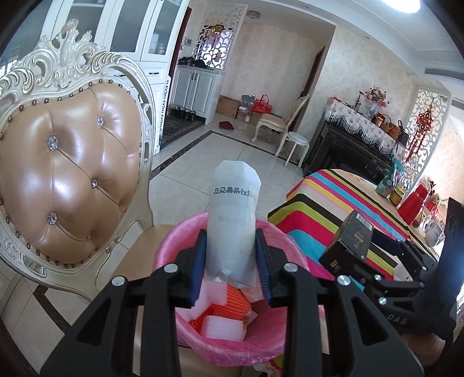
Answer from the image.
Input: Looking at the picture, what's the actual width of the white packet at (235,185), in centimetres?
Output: 3.3cm wide.
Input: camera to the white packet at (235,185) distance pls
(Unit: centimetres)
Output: 12.9cm.
